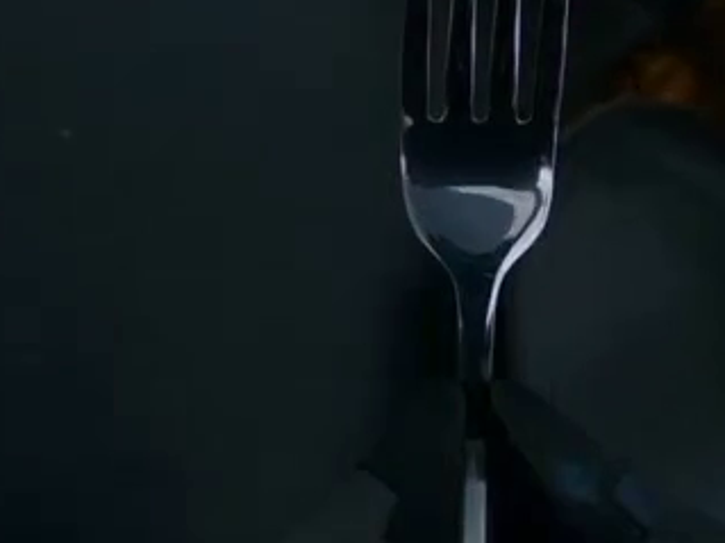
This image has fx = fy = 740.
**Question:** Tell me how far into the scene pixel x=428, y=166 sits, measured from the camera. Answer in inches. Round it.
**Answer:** 4 in

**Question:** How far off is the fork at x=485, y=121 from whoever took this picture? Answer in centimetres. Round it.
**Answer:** 11 cm

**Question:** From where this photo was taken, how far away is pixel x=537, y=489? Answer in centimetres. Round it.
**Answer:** 7 cm

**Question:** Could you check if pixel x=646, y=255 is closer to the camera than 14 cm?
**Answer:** nope

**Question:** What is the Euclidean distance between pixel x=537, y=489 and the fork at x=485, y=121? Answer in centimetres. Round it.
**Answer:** 6 cm

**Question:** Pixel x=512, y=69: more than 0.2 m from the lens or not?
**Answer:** nope

